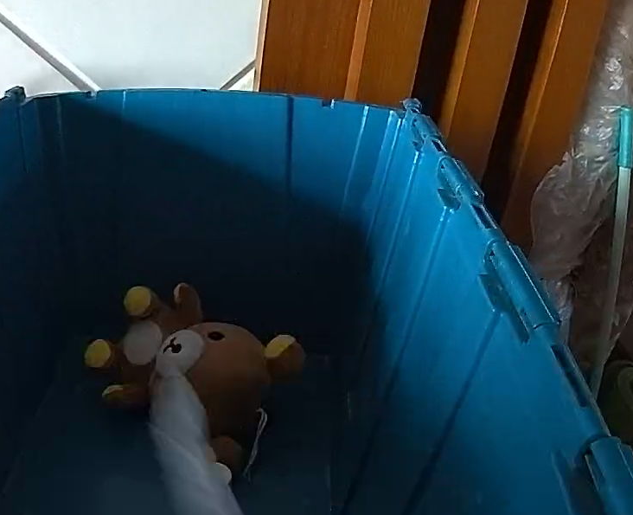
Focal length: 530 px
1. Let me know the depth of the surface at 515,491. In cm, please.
The surface at 515,491 sits about 15.8 centimetres away.
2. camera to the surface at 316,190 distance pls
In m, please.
The depth is 0.537 metres.
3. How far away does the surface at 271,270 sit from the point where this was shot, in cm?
I'd estimate 57.1 centimetres.
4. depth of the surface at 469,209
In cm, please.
Its depth is about 27.0 centimetres.
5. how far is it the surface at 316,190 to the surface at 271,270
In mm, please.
The distance is about 100 millimetres.
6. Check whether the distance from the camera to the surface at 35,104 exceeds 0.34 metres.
yep
